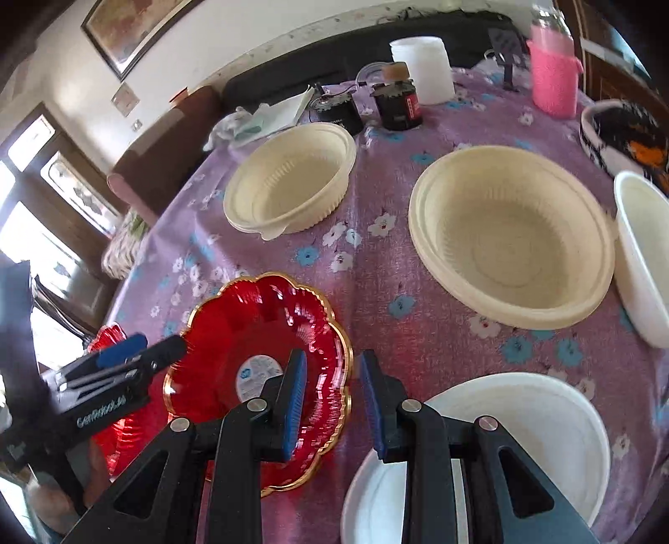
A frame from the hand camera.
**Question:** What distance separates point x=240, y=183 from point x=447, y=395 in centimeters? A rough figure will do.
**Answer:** 28

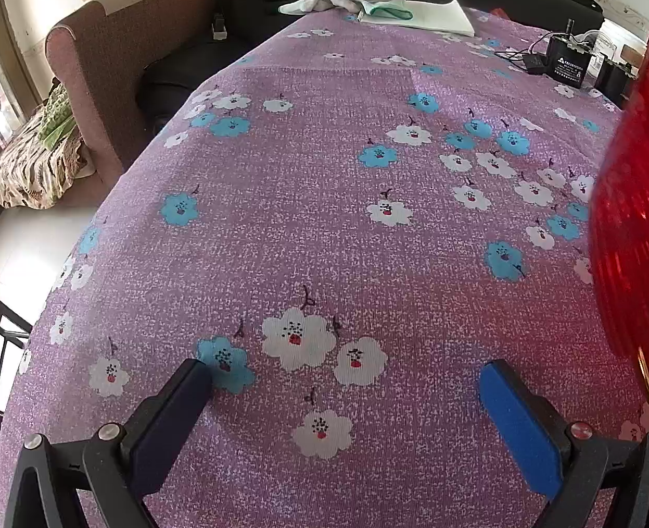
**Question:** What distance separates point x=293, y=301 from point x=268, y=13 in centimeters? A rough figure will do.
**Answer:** 151

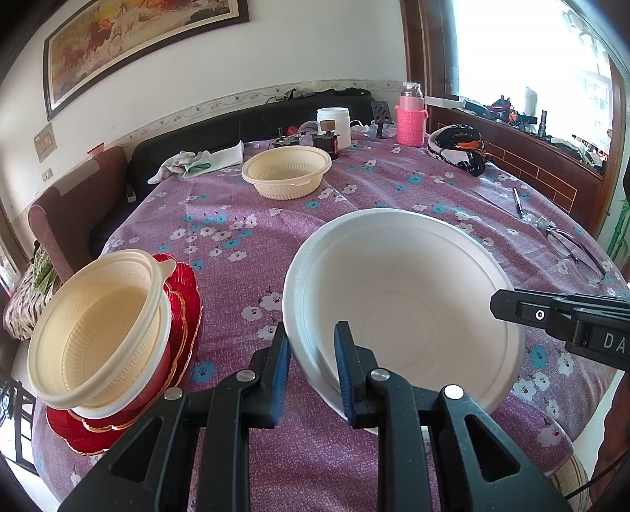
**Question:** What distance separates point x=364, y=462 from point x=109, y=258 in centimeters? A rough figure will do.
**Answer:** 25

